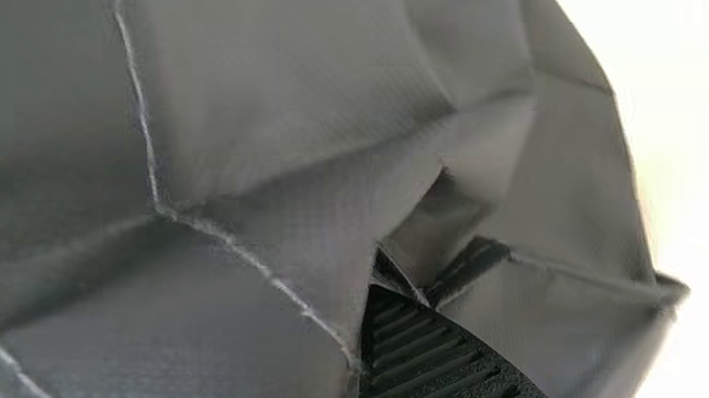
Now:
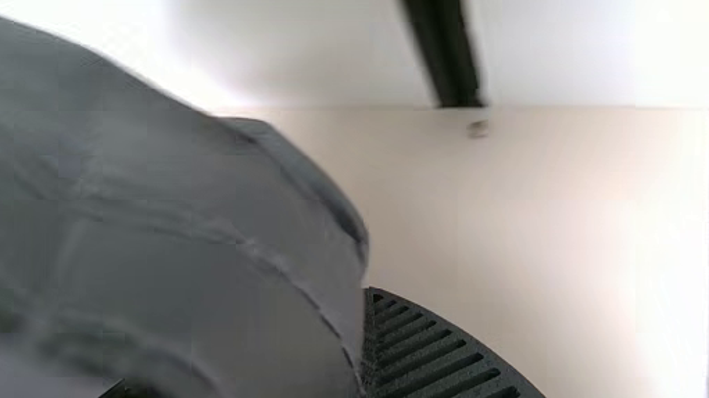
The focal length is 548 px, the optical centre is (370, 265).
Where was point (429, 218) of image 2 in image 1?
[701, 190]
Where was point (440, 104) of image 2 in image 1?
out of view
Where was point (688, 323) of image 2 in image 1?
out of view
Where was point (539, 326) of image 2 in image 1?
out of view
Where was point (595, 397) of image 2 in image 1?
out of view
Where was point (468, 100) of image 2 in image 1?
out of view
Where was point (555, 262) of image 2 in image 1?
out of view
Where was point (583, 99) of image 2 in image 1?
out of view
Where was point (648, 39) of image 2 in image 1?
out of view
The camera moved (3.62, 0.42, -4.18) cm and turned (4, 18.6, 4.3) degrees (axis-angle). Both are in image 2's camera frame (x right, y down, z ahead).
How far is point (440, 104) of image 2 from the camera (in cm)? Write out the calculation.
In image 1: out of view, so can't triangulate
Depth by eye ≈ 42.7 cm
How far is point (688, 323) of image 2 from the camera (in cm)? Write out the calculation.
In image 1: out of view, so can't triangulate
Depth by eye ≈ 33.5 cm
